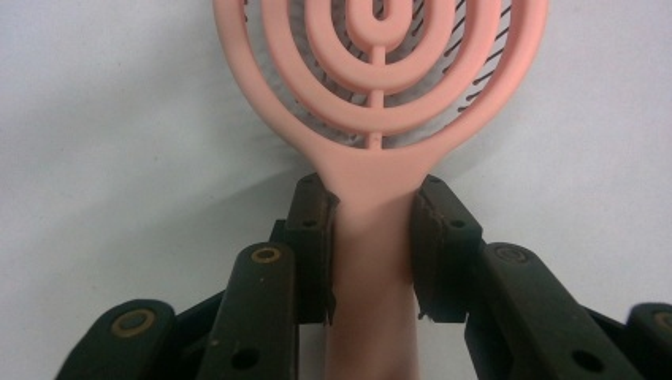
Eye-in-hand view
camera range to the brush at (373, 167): 7.7 cm
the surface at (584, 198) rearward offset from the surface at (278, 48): 4.2 cm
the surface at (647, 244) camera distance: 11.2 cm
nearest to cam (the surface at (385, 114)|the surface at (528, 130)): the surface at (385, 114)
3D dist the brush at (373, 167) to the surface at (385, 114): 1.2 cm
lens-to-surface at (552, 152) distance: 11.0 cm
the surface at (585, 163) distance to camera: 11.0 cm
